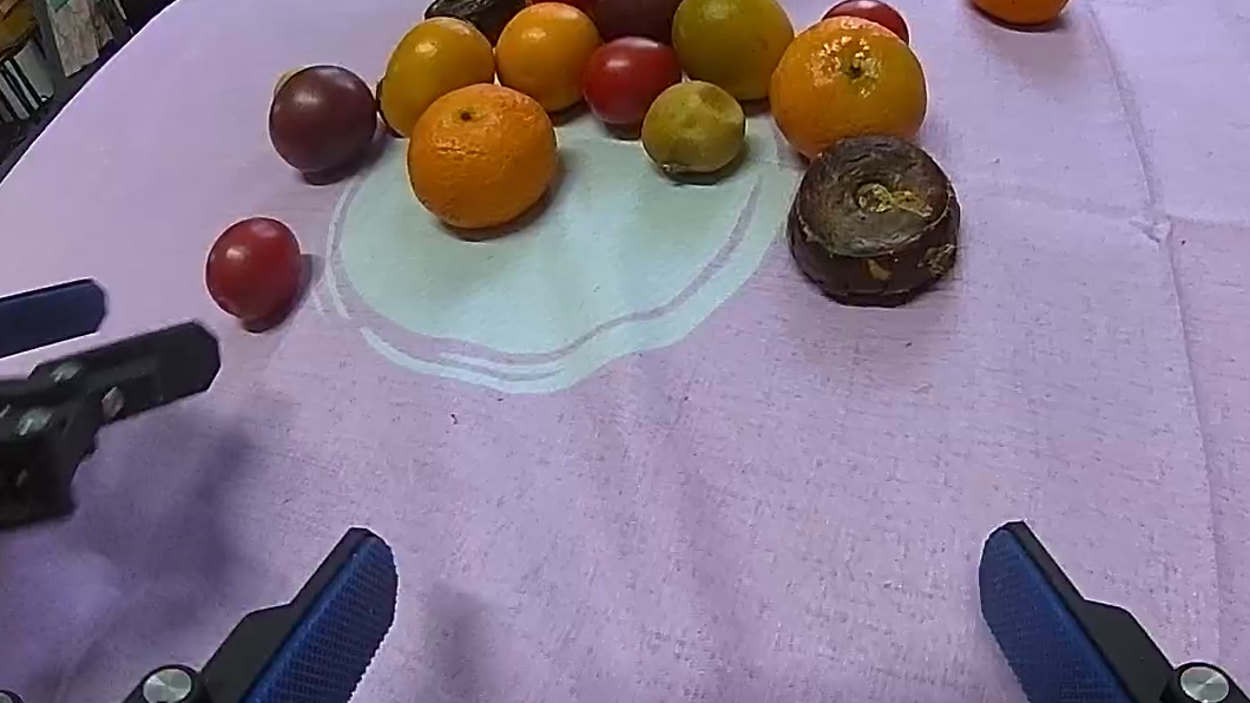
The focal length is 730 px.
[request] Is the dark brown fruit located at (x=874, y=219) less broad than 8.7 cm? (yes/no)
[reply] Yes.
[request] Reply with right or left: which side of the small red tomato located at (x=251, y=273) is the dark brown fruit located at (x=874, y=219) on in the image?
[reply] right
